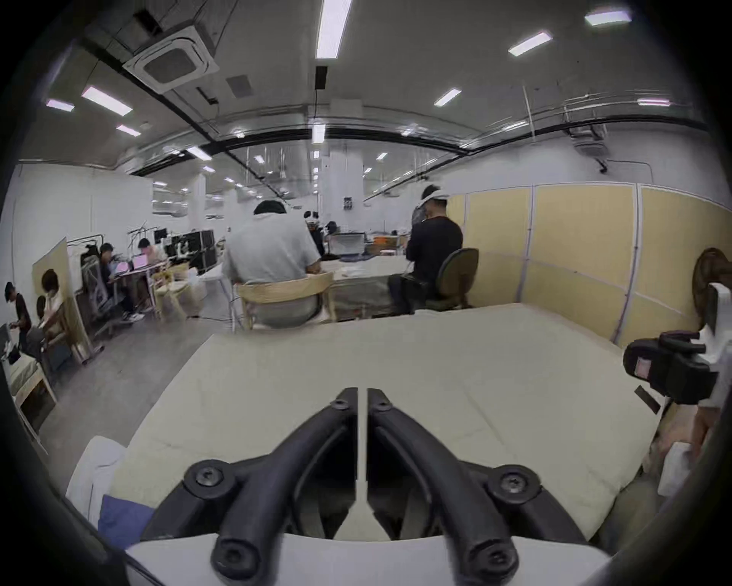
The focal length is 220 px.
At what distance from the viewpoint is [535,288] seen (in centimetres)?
148.2

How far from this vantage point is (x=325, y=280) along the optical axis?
1.112 m

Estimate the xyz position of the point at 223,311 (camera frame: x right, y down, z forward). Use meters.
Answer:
(-1.891, 0.234, 2.466)

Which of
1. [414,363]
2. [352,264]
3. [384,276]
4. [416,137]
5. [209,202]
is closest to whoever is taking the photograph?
[414,363]

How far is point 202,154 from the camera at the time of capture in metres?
3.837

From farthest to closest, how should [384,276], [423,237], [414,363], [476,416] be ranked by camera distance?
[384,276] → [423,237] → [414,363] → [476,416]

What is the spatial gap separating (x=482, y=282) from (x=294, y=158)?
7.346 meters

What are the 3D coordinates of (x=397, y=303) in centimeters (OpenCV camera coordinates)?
(28.5, 8.8, 195.1)

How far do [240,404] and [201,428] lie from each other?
0.478 ft

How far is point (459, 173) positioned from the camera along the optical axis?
7.679m

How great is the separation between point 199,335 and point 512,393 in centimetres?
257.8

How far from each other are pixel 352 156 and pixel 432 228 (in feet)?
18.596

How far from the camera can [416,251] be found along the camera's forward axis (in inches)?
61.91

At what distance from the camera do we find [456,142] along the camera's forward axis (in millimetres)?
6152

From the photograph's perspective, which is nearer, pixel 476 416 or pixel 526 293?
pixel 476 416

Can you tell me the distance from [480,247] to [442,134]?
21.468 feet

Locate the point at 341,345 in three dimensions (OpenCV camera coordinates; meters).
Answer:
(-0.103, 0.206, 0.860)

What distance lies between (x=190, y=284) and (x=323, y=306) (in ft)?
8.629

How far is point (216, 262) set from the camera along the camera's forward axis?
5.962 metres

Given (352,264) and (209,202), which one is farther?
(209,202)

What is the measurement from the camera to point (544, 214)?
130.5 cm

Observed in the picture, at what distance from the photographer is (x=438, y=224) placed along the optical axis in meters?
1.506

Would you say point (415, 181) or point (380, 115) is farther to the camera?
point (415, 181)
